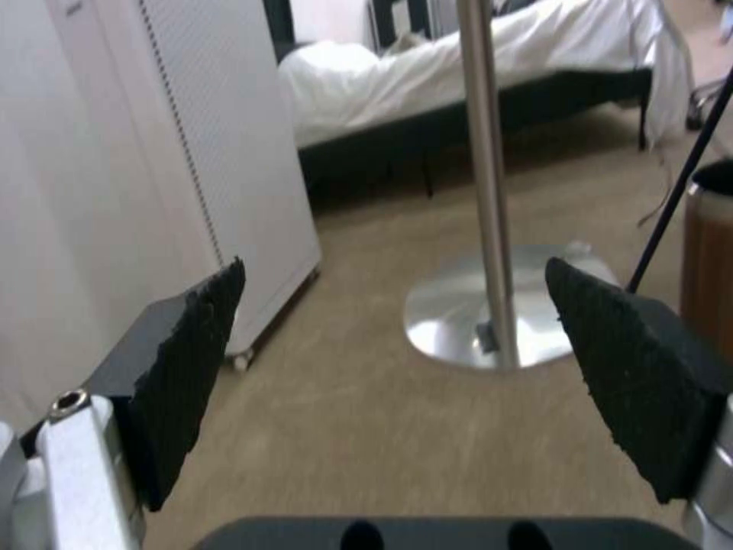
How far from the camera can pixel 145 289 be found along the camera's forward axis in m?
1.43

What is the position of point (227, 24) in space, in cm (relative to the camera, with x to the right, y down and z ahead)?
(-40.8, -55.1, 108.3)

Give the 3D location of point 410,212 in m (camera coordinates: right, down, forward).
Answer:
(0.220, -0.232, 1.871)

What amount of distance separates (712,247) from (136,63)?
3.893ft

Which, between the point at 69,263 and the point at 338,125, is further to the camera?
the point at 338,125

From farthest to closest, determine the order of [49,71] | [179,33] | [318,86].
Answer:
1. [318,86]
2. [49,71]
3. [179,33]

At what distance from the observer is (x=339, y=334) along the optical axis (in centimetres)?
112.2

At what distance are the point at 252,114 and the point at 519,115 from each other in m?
1.35

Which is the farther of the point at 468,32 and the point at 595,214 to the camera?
the point at 595,214

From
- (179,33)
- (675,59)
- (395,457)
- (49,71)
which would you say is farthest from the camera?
(675,59)

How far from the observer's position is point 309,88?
6.601ft

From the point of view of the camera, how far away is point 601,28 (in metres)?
1.59

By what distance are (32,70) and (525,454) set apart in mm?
1576

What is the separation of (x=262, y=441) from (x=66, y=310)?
2.682 ft

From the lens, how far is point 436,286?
117.6 cm

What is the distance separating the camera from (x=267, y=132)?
48.31 inches

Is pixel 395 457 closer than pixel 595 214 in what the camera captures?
Yes

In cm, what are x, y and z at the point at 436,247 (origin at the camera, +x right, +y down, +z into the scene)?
(27.3, -7.9, 145.8)

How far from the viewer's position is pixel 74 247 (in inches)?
47.69

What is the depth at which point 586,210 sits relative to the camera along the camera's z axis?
4.474ft

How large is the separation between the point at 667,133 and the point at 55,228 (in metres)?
2.41

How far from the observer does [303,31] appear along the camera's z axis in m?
2.95

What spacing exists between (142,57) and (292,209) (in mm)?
583
